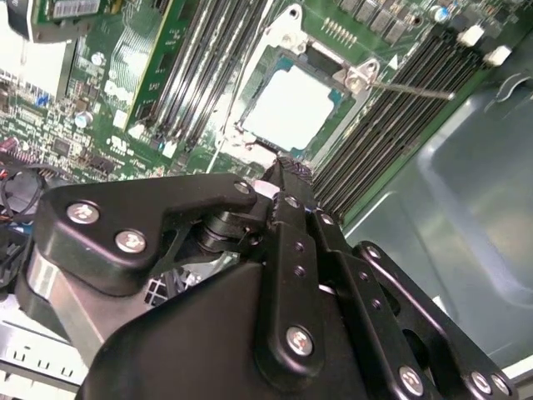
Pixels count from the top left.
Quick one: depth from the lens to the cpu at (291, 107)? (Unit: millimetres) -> 208 millimetres.
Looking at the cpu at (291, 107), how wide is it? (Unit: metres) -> 0.044 metres.
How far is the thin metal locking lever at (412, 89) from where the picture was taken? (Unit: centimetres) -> 20.4 centimetres.
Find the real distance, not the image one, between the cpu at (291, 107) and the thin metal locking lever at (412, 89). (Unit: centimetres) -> 7.6 centimetres.
